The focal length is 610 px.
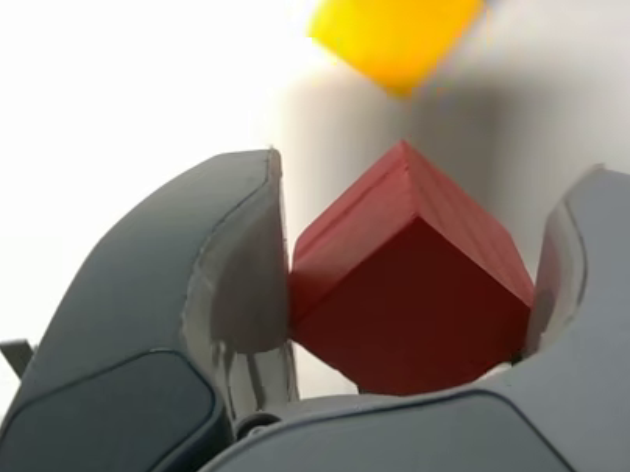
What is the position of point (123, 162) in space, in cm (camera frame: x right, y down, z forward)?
(-8.5, -3.3, 26.5)

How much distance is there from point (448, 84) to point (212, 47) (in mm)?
93

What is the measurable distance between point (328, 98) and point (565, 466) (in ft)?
0.665

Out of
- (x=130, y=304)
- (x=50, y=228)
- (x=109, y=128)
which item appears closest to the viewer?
(x=130, y=304)

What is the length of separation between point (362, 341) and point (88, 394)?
6.7 cm

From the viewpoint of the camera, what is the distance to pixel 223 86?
243mm

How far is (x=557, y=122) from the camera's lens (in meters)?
0.243

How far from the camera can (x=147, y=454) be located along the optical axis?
64 millimetres

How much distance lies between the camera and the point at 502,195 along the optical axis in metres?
0.262

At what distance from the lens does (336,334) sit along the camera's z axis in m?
0.126

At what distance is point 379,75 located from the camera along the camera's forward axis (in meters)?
0.195

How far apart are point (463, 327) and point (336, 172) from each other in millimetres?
146

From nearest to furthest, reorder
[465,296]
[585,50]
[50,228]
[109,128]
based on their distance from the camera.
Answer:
[465,296] < [585,50] < [109,128] < [50,228]

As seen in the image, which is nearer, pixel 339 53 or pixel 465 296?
pixel 465 296

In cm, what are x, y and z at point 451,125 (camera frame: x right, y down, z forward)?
(5.5, -4.5, 24.6)

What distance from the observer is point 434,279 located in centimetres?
11.9

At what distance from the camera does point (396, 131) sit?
0.249m

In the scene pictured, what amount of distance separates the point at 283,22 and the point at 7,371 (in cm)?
25.6

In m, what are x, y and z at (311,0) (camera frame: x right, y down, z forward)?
(-0.002, -0.088, 0.223)

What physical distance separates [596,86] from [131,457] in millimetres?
227

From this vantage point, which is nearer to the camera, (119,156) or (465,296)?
(465,296)

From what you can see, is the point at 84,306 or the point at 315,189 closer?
the point at 84,306

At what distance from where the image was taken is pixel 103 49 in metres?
0.237
